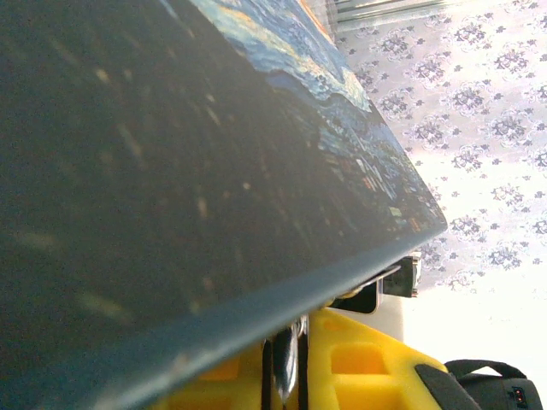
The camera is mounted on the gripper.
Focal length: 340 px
Camera-to-point column 459, row 284 range? Measure in metres.
0.620 metres

How far apart are point column 485, row 316 and point column 459, row 284 in real space, point to point? Measure in metres.
0.070 metres

How far is point column 431, row 94 from me, looking through this camera? Measure in metres.
0.631 metres

